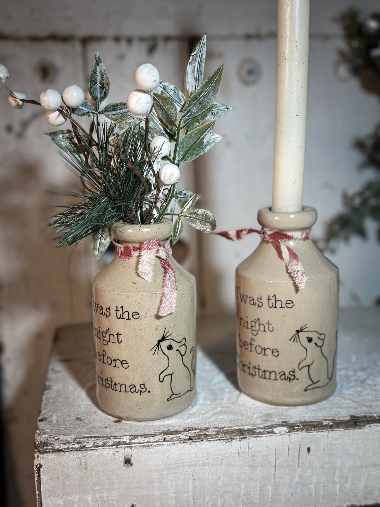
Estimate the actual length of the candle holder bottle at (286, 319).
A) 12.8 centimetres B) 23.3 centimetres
A
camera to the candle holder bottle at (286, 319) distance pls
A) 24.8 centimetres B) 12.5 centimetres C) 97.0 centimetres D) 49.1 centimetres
D
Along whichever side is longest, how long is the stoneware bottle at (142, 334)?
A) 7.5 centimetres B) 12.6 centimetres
B
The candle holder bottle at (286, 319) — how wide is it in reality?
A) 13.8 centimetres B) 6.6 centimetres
B
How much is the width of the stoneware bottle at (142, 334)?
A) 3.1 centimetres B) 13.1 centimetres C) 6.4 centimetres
C
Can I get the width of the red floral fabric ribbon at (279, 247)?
1.5 centimetres.
